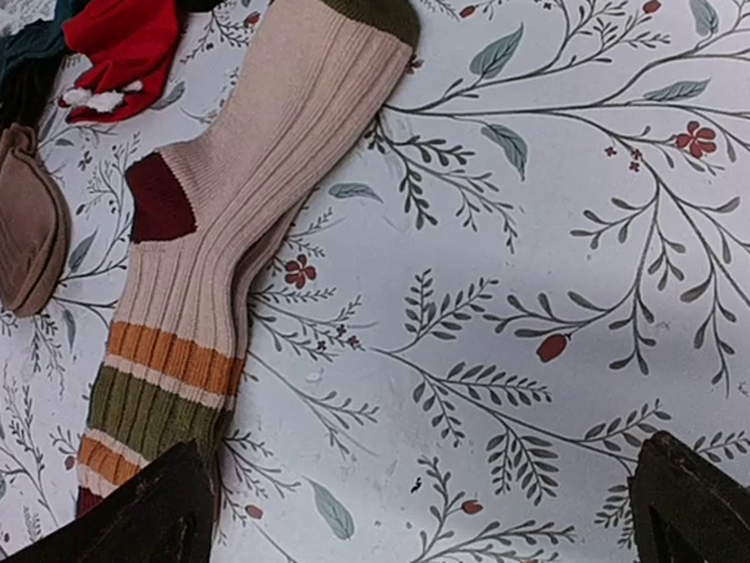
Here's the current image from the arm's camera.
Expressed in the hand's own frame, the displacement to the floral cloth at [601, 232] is 2.5 inches right, 0.4 inches up and 3.4 inches forward.
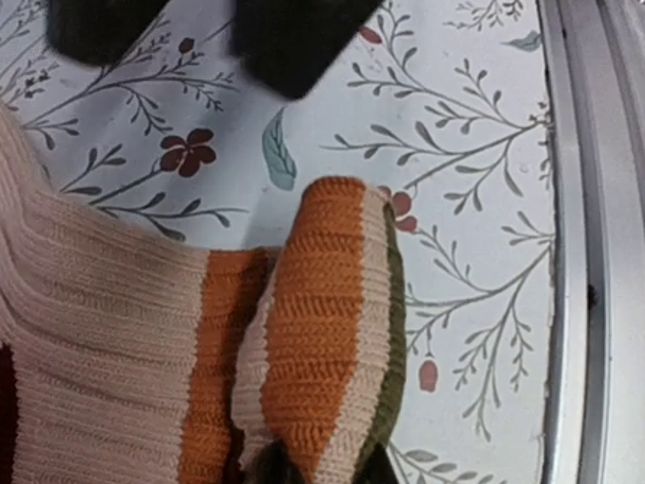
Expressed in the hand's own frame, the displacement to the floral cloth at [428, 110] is 1.4 inches right, 1.9 inches up and 4.2 inches forward.
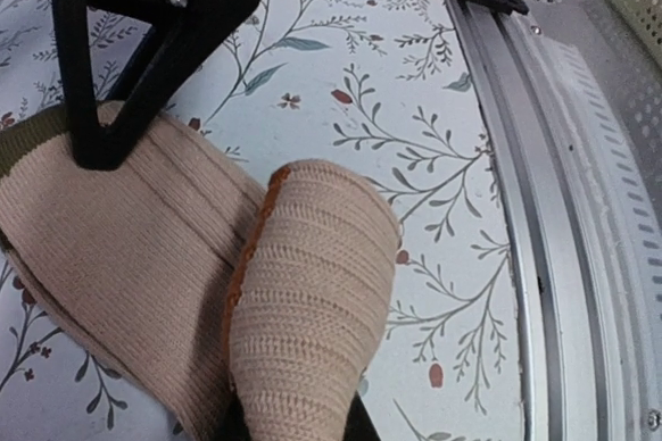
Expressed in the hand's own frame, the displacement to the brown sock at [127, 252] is 2.1 inches left, 0.9 inches up and 1.4 inches forward.
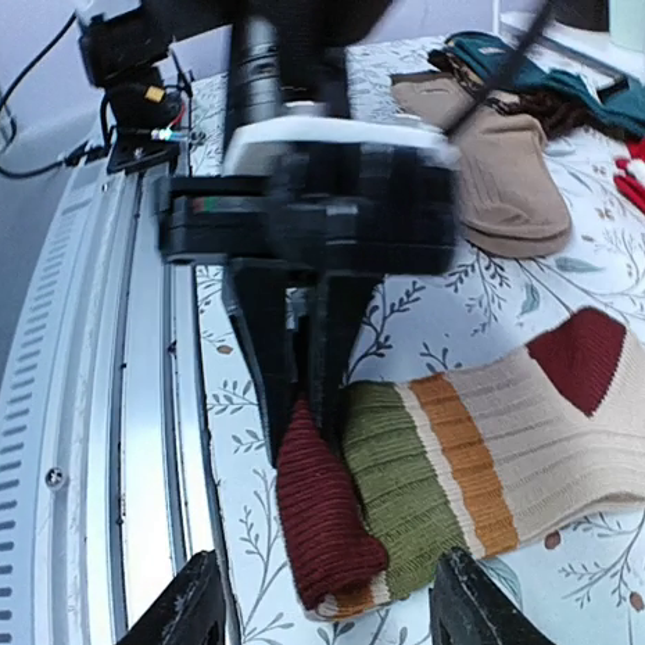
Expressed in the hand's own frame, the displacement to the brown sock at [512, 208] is 4.5 inches right, 1.6 inches up and 8.2 inches forward.
